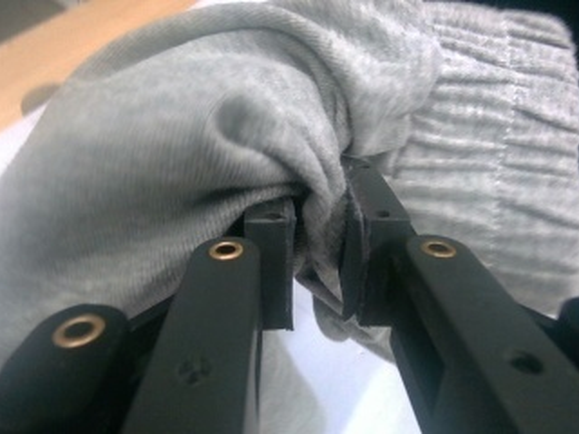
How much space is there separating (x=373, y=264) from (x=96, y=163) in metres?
0.07

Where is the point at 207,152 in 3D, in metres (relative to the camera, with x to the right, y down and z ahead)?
(-0.019, -0.015, 0.092)

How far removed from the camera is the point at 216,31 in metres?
0.11

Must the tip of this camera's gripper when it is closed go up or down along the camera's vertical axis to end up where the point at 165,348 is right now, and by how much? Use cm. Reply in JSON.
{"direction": "down", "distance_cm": 2.3}

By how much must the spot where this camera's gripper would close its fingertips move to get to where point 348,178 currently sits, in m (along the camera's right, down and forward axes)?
(0.012, -0.006, 0.004)

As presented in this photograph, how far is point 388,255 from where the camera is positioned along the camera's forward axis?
87 millimetres

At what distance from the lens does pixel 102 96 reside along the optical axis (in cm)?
10.3

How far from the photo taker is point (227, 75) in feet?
0.33

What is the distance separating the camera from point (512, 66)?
131 mm

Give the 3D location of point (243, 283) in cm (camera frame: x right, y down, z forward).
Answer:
(-0.8, 1.2, 7.0)

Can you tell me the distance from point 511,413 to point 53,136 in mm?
110

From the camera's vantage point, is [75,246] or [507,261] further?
[507,261]

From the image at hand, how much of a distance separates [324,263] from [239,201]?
28 mm

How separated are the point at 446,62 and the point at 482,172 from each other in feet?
0.12

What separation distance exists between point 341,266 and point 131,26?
402mm

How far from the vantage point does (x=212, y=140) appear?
0.09 m

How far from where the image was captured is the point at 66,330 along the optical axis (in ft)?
0.20

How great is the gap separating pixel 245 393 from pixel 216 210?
5.6cm

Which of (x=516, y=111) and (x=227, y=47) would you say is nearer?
(x=227, y=47)

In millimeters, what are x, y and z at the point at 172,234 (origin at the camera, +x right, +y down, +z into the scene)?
(-30, 4, 100)

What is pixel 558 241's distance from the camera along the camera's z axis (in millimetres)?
124

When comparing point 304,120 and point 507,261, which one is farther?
point 507,261

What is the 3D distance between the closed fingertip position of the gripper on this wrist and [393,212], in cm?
2.6

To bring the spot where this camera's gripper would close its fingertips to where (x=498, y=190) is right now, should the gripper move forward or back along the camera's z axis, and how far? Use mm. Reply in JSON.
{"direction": "forward", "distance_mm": 19}

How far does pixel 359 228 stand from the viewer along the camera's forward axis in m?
0.09
